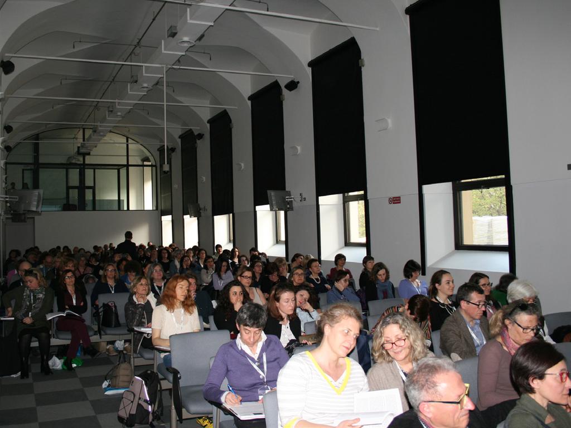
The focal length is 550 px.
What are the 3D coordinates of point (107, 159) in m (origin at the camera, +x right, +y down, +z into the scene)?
(-8.78, -2.71, 27.28)

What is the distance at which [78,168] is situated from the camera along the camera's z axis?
2675cm

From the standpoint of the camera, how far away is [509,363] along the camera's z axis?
343cm

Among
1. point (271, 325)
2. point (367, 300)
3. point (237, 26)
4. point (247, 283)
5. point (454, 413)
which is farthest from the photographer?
point (237, 26)

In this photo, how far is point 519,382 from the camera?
2.61 metres

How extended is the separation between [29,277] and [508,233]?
6638mm

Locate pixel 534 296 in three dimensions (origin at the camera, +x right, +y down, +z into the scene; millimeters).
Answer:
(2458, 817, 5465)

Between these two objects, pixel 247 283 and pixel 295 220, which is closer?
pixel 247 283

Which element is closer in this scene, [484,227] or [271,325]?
[271,325]

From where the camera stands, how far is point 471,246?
31.6 feet

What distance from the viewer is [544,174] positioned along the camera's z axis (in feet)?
23.9

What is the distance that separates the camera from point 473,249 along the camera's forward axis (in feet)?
31.5

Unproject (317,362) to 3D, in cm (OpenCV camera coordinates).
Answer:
(17, 77, 287)

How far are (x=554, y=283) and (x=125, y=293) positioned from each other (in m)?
5.85

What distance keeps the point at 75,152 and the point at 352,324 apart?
2616 cm

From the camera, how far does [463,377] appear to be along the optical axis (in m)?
3.60

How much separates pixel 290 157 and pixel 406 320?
11.2 m

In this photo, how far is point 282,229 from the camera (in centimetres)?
1664

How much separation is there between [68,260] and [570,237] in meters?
7.54

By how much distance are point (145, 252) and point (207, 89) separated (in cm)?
565

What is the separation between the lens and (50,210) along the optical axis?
85.0ft

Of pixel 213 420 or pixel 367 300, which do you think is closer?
pixel 213 420

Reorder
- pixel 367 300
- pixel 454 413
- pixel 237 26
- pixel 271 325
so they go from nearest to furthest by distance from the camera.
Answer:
pixel 454 413, pixel 271 325, pixel 367 300, pixel 237 26
